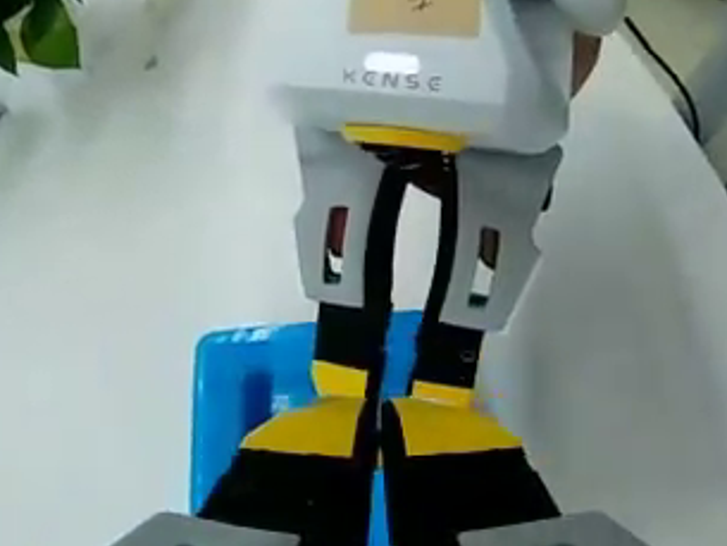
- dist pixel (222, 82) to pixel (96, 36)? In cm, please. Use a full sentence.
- Pixel (96, 36) lies at a distance from pixel (222, 82) of about 26.6 centimetres.
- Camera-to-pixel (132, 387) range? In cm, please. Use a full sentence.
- Pixel (132, 387) sits 29.8 centimetres from the camera.
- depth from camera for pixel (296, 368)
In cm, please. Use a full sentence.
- The z-distance from the camera to pixel (296, 368) is 28.4 centimetres.
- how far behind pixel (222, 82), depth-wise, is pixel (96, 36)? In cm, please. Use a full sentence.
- Pixel (96, 36) is more remote from the camera than pixel (222, 82) by 9.9 centimetres.
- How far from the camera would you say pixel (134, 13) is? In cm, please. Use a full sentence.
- The camera depth at pixel (134, 13) is 54.9 centimetres.
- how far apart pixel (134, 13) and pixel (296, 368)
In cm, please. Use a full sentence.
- The Euclidean distance from pixel (134, 13) to pixel (296, 368) measures 53.9 centimetres.
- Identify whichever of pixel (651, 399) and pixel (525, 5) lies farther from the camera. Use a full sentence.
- When pixel (651, 399) and pixel (525, 5) are compared by camera distance, the farther is pixel (651, 399).
